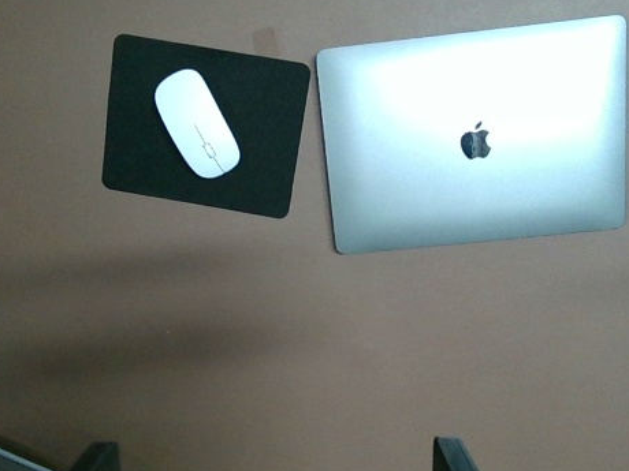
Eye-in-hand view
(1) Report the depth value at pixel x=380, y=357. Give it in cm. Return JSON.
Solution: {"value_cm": 59.4}
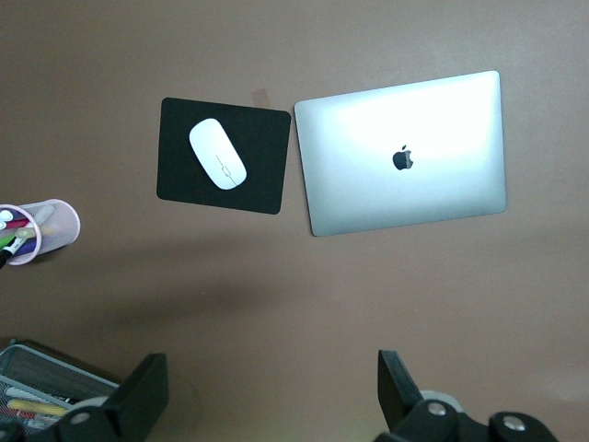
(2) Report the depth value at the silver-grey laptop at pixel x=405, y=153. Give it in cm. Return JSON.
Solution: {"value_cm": 54.1}
